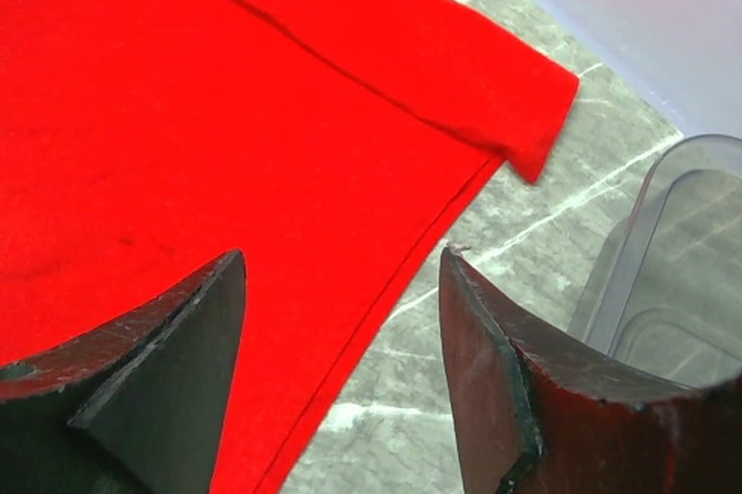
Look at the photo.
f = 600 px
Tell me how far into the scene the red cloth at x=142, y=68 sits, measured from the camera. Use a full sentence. The depth of the red cloth is 0.348 m.
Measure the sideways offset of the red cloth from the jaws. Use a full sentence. The lateral move that lines the hand up with the red cloth is 0.124 m to the left.
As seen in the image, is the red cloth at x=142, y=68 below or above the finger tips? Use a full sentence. In the image, the red cloth at x=142, y=68 is above the finger tips.
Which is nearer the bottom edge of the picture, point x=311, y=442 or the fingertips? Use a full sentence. Point x=311, y=442 is closer to the bottom edge than the fingertips.
